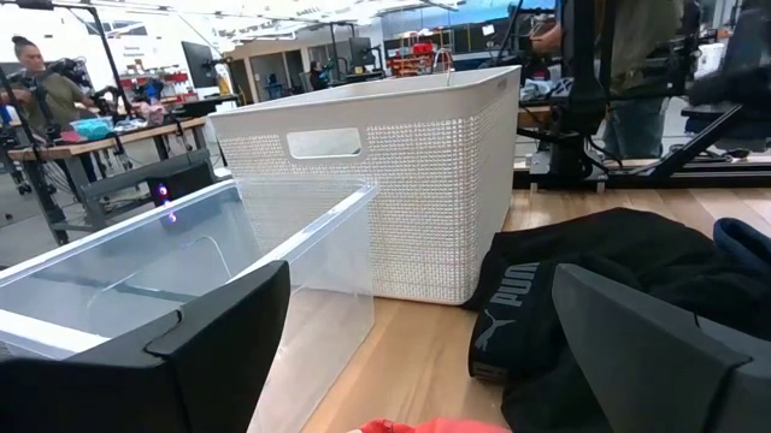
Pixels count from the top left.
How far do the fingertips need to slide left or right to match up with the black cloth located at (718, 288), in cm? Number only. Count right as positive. +20.0
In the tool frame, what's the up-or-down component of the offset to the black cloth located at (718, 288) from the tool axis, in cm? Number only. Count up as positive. -7.0
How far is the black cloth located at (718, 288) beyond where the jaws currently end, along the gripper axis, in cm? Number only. 12.1
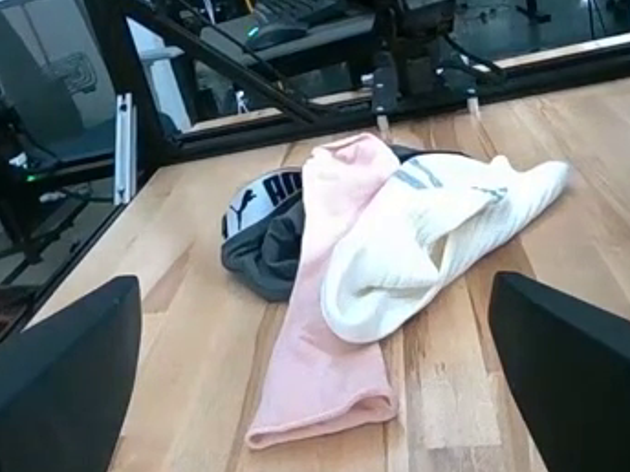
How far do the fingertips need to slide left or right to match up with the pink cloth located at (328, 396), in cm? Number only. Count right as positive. +2.4
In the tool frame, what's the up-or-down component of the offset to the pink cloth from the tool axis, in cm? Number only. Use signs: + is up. -16.1
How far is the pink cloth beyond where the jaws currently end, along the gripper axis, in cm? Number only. 17.2
